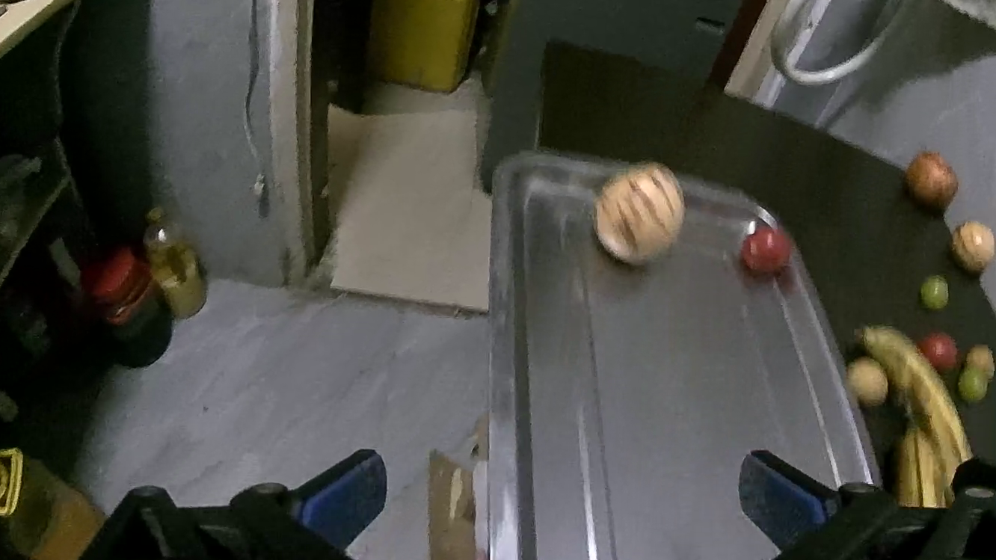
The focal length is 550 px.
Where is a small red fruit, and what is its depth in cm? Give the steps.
Location: (766, 250)
Edge pixels: (760, 274), (772, 227)
Span in the image = √((772 − 760)² + (274 − 227)²) = 49 px
Physical span ≈ 3.1 cm
Distance = focal length × physical span / span in the image = 550 × 3.1 / 49 = 34.8 cm
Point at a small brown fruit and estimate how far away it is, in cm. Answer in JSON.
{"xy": [974, 246], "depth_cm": 44.7}
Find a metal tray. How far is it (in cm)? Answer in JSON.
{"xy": [633, 384], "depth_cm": 27.1}
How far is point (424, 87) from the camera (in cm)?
165.7
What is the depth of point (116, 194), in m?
0.822
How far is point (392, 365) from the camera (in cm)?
109.6
